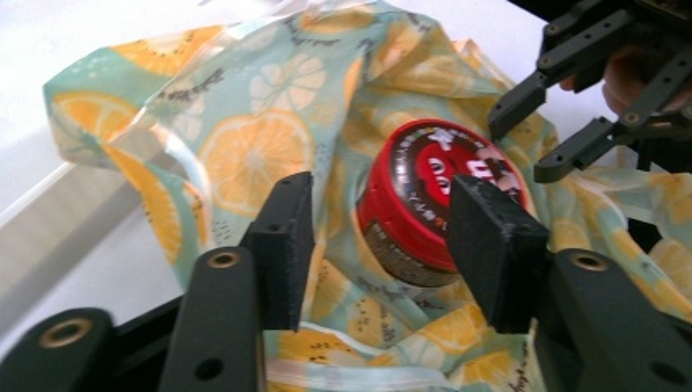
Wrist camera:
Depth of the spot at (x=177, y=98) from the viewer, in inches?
I'd say 6.3 in.
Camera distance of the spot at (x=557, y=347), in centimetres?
It's roughly 6.9 cm from the lens.
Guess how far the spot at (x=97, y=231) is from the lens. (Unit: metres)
It's roughly 0.164 m from the lens.
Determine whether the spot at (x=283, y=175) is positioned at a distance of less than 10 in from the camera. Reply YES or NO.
YES.
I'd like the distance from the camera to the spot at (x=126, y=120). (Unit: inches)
5.6 in from the camera.
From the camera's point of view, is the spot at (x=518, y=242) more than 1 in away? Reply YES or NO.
YES.
